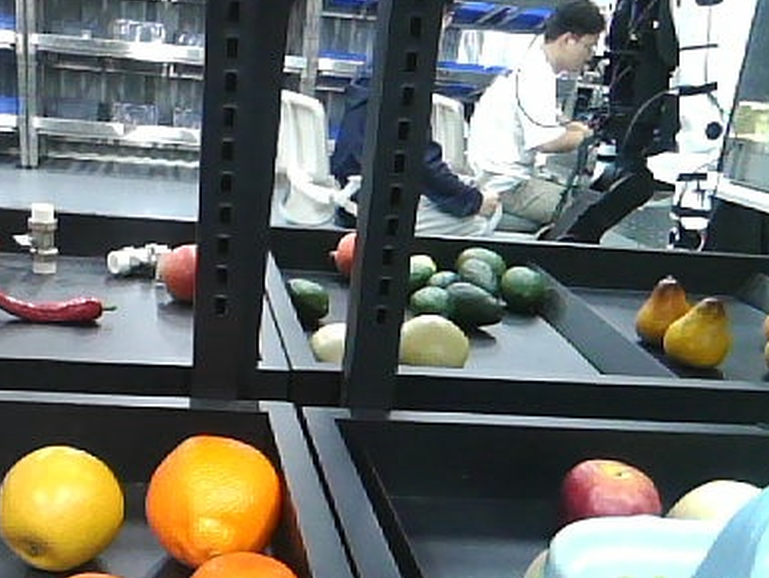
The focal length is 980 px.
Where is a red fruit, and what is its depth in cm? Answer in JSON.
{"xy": [176, 266], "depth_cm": 132.5}
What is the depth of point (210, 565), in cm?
56.9
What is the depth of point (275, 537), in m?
0.695
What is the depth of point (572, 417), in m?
0.948
